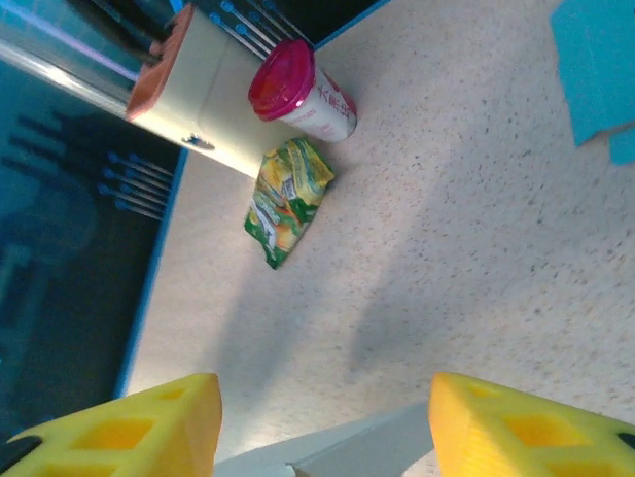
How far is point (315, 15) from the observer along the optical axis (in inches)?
24.18

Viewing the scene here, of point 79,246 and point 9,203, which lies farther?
point 79,246

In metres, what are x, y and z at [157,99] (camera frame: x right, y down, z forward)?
(-0.172, -0.150, 0.434)

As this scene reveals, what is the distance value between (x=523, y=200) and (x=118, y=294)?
77.6 cm

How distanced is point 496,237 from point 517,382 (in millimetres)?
110

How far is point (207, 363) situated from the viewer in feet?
1.860

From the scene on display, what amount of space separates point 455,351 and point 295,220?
24.0 centimetres

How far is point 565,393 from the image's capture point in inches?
9.92

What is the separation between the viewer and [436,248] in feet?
1.167

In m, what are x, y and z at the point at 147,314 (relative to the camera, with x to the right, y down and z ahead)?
(-0.329, 0.148, 0.776)

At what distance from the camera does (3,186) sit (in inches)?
27.95

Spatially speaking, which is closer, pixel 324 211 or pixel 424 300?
pixel 424 300

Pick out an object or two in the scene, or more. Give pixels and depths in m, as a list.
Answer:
- box [348, 456]: 0.198 m

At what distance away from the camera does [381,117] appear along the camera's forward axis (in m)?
0.466

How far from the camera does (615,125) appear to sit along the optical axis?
267mm

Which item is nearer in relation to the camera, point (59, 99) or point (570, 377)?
point (570, 377)

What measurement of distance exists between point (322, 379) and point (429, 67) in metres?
0.348

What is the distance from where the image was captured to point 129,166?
87.1cm
